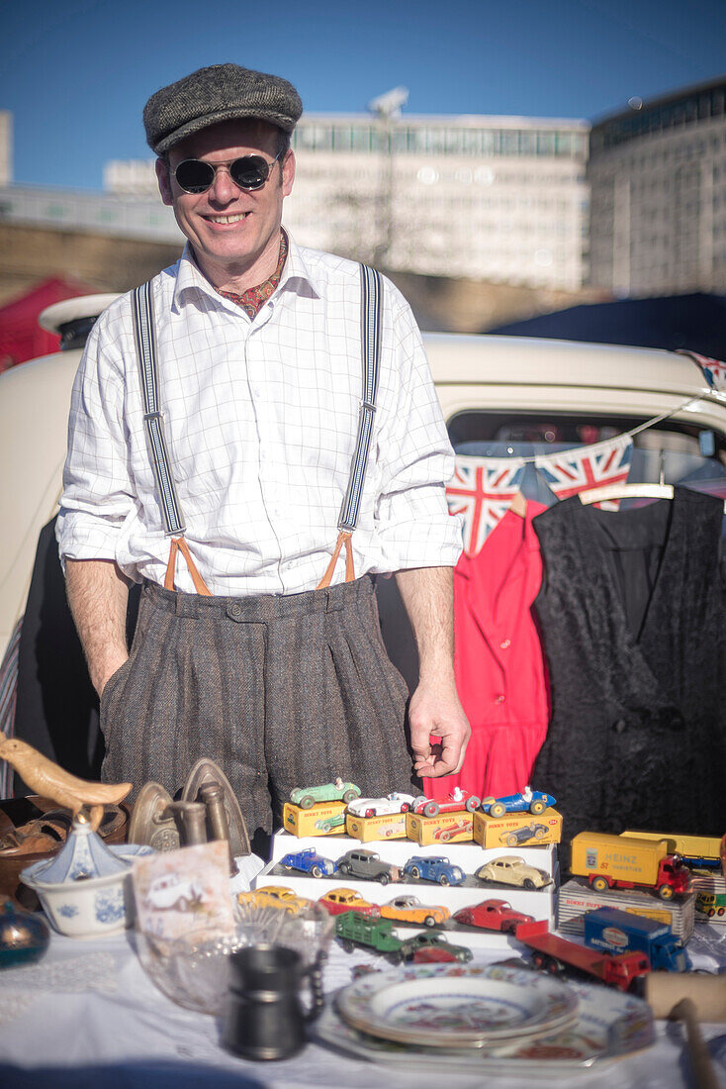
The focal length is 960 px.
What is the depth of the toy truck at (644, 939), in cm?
116.7
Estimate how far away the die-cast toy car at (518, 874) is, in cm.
130.7
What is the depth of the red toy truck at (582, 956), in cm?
111.8
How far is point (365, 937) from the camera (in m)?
1.194
